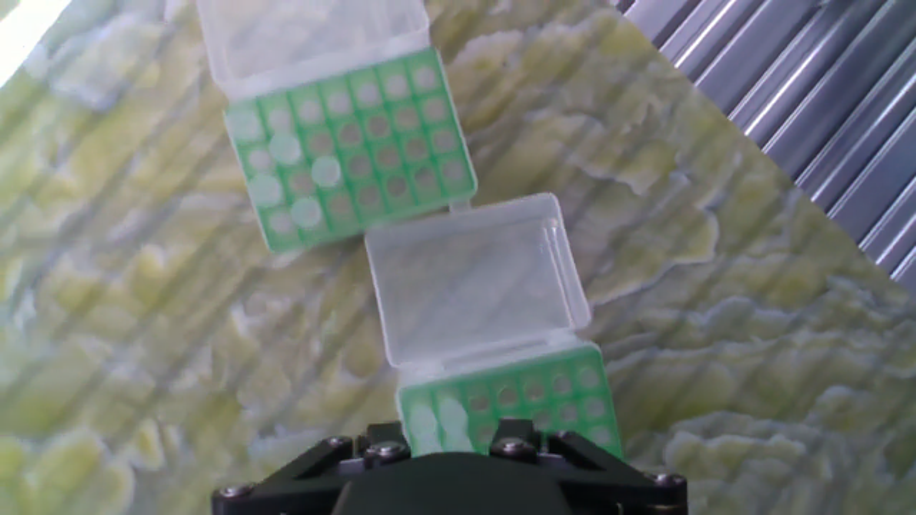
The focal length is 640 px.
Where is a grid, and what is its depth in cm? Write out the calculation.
Location: (348, 142)
Edge pixels: (247, 183), (457, 120)
Apparent size = sqrt((457 - 247)^2 + (183 - 120)^2) = 219 px
True size: about 12.0 cm
Depth = focal length * true size / apparent size = 640 * 12.0 / 219 = 35.1 cm
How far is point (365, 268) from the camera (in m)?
0.499
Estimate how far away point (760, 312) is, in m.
0.533
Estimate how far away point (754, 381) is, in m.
0.535
